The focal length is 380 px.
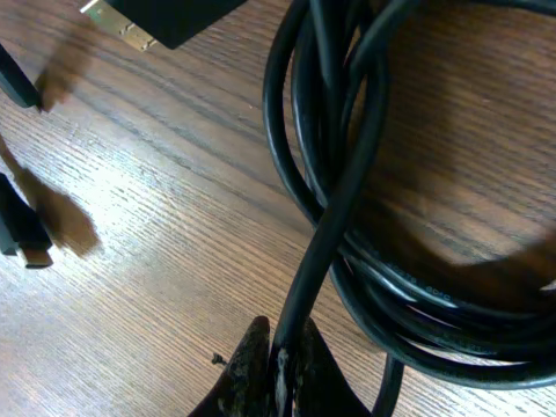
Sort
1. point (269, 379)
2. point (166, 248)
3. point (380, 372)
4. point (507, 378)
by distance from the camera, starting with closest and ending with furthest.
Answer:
point (269, 379) < point (507, 378) < point (380, 372) < point (166, 248)

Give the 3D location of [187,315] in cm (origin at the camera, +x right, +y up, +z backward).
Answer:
(-3.8, -4.5, -16.0)

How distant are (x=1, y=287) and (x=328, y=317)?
191 millimetres

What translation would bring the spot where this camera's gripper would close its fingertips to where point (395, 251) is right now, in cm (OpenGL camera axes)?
(3.6, 2.1, -2.4)

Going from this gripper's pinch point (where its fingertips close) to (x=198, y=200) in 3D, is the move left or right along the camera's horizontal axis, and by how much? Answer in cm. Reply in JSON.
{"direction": "left", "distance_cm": 3.2}

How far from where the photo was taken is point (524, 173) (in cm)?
10.1

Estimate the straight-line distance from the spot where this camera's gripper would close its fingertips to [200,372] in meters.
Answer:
0.084

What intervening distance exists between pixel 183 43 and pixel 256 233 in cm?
7.4

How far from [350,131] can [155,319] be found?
118 mm

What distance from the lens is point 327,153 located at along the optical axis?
108 mm

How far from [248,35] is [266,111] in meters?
0.033

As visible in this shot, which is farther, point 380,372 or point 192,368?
point 192,368

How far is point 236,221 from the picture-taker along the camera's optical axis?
14.1 cm

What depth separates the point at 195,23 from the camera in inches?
5.12

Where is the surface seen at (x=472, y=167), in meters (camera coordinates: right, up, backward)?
(0.056, 0.012, -0.106)

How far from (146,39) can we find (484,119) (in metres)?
0.120

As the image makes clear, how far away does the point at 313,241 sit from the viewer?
0.314ft

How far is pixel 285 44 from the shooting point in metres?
0.106

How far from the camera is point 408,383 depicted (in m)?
0.126

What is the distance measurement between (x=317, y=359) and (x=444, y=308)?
55mm

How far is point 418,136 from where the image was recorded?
110mm

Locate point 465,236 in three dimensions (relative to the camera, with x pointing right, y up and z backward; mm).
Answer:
(56, -8, -110)

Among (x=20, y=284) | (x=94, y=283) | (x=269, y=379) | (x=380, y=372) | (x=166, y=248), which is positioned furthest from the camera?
(x=20, y=284)

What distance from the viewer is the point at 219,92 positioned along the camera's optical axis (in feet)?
0.440

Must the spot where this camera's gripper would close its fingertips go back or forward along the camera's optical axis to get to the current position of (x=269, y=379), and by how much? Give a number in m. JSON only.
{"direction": "back", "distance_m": 0.028}

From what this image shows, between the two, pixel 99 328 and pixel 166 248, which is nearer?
pixel 166 248

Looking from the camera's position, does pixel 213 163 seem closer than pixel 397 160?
No
